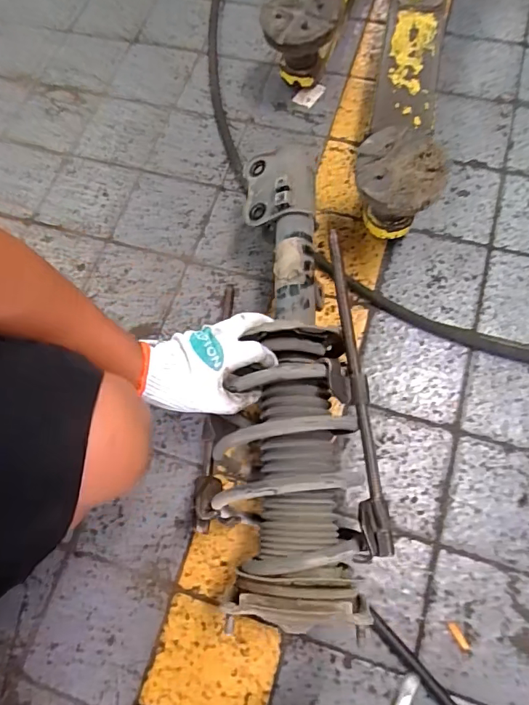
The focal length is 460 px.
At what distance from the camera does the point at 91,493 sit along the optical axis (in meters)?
0.361

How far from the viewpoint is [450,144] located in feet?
2.534

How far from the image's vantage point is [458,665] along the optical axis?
1.774 ft

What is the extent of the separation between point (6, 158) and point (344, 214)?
2.191ft

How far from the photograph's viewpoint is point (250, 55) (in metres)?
0.890

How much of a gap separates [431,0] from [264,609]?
953mm

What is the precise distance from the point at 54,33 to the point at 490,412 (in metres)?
1.199

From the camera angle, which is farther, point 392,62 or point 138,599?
point 392,62

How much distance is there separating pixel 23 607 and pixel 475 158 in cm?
95.9

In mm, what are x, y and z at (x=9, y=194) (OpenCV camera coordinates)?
(-487, -301, 870)

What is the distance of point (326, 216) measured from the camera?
2.501 feet

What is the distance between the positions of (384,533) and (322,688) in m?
0.222

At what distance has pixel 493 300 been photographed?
69.0cm

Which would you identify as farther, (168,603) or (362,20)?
(362,20)

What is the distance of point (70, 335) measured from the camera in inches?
16.81

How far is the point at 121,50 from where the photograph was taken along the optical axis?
95.9cm

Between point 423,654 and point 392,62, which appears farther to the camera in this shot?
point 392,62

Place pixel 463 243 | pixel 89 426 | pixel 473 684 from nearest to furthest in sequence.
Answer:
1. pixel 89 426
2. pixel 473 684
3. pixel 463 243

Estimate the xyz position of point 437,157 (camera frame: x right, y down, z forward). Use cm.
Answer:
(23.2, -26.1, 61.0)

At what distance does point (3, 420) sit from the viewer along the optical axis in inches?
13.41

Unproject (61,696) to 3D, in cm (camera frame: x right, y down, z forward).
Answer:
(-24.7, 41.8, 55.4)

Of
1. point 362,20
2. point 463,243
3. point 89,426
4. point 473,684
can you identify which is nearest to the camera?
point 89,426

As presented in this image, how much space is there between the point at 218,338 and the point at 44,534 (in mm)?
259
